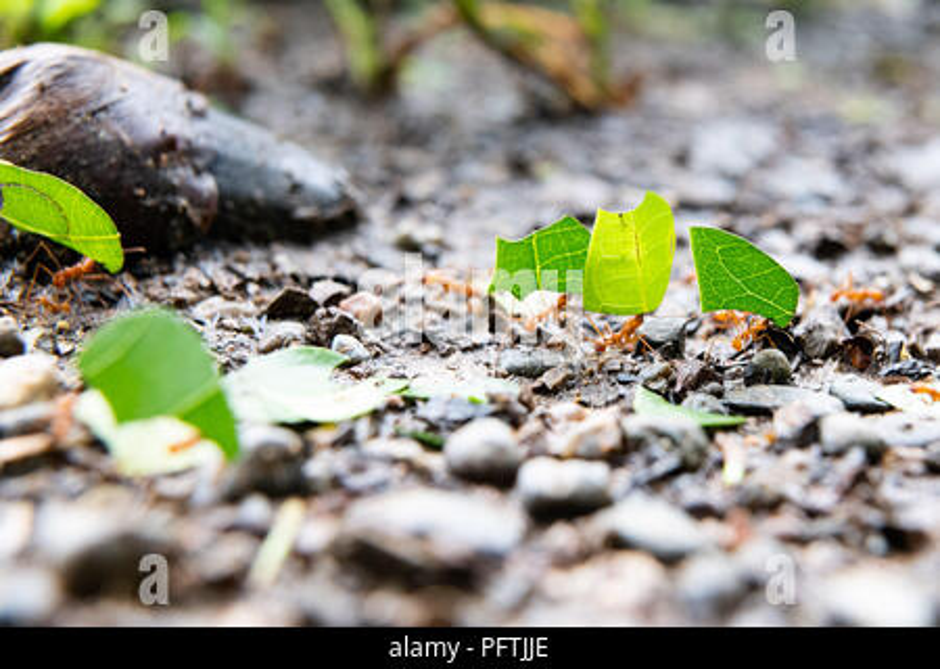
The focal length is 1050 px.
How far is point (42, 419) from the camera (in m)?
0.099
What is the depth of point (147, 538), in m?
0.088
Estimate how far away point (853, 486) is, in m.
0.100
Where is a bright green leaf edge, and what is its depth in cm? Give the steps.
Pixel: (159, 375)
Opposite edges: (97, 333), (237, 431)
Span in the image = sqrt((237 - 97)**2 + (431 - 333)**2) = 171 px
True span ~ 1.6 cm
Depth = focal length * true span / span in the image = 1050 * 1.6 / 171 = 9.8 cm
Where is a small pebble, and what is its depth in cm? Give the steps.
Pixel: (650, 527)
Opposite edges: (594, 517), (709, 540)
Span in the image = sqrt((709 - 594)**2 + (540 - 517)**2) = 117 px
True span ~ 1.0 cm
Depth = focal length * true span / span in the image = 1050 * 1.0 / 117 = 9.0 cm
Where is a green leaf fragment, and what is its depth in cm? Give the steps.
Pixel: (303, 389)
Opposite edges: (224, 385), (402, 389)
Span in the image = sqrt((402 - 224)**2 + (389 - 385)**2) = 178 px
True span ~ 1.8 cm
Depth = focal length * true span / span in the image = 1050 * 1.8 / 178 = 10.6 cm
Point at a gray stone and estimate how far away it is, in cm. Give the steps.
Pixel: (429, 534)
Opposite edges: (337, 538), (523, 532)
Span in the image = sqrt((523 - 337)**2 + (538 - 532)**2) = 186 px
True span ~ 1.6 cm
Depth = focal length * true span / span in the image = 1050 * 1.6 / 186 = 9.0 cm
